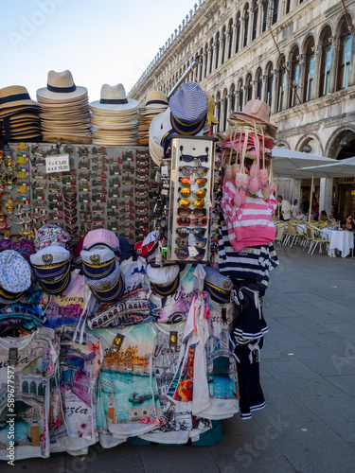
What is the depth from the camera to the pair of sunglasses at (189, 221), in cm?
241.8
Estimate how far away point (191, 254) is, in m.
2.410
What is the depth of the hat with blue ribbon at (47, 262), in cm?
238.1
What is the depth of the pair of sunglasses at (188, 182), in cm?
238.0
